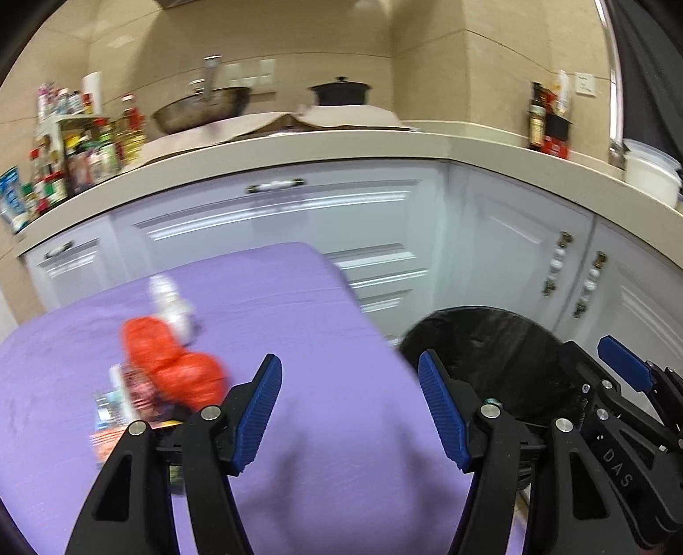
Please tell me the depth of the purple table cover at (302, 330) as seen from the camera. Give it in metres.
That's 0.255 m.
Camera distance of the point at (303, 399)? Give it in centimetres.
Estimated at 18.7 cm.
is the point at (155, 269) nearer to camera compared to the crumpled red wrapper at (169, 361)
no
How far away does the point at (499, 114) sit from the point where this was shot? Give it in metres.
Somewhere near 0.624 m.
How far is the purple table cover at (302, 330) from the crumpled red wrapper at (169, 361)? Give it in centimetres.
That's roughly 12.9 cm.
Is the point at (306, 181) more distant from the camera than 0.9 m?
no
